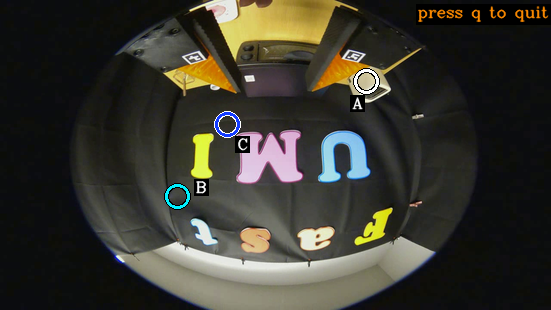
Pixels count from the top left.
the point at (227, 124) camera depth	30.4in
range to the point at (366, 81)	18.2in
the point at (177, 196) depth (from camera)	31.0in
